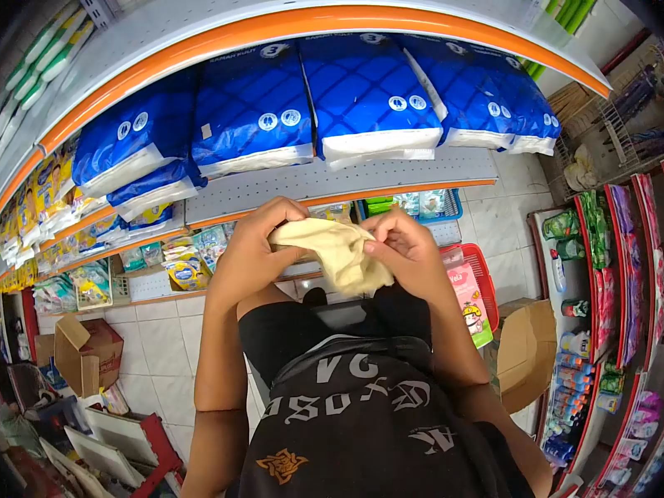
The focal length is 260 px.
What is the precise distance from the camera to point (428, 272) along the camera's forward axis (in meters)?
0.276

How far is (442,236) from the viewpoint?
36.43 inches

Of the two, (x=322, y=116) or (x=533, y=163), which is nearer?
(x=322, y=116)

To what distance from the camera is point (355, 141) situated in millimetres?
281

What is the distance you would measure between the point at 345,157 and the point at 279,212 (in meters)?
0.114

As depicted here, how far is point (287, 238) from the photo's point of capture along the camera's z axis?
0.900 ft

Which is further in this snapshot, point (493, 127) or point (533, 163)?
point (533, 163)

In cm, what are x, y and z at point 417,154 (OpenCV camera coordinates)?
(11.9, -13.0, 32.1)

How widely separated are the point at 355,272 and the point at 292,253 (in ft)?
0.257

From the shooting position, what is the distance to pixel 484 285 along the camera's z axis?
92.7 centimetres

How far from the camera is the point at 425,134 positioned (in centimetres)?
28.6

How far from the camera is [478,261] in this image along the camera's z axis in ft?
2.989

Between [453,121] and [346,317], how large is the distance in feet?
1.628

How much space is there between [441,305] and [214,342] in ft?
0.936

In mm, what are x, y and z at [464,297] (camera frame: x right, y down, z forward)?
(457, 165, 782)

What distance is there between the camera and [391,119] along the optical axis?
11.11 inches

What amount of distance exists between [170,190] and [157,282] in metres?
0.789

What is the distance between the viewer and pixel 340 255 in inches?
10.52

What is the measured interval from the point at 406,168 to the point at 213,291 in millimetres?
559

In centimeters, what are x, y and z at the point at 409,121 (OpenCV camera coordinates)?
(9.8, -16.3, 28.4)
